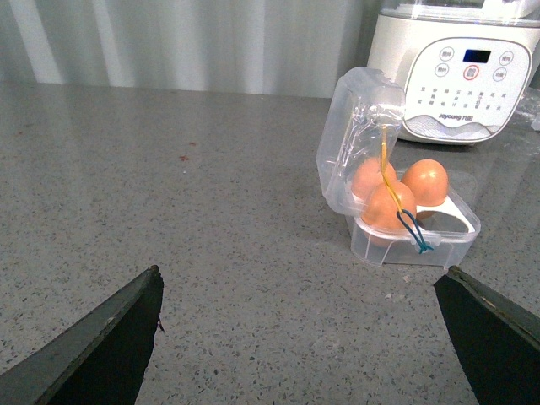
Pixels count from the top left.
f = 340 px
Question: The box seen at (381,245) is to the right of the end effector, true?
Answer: Yes.

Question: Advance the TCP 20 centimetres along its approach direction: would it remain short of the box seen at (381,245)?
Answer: No.

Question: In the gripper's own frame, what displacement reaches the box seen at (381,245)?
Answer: Right by 7.8 centimetres, down by 8.7 centimetres, forward by 13.4 centimetres.

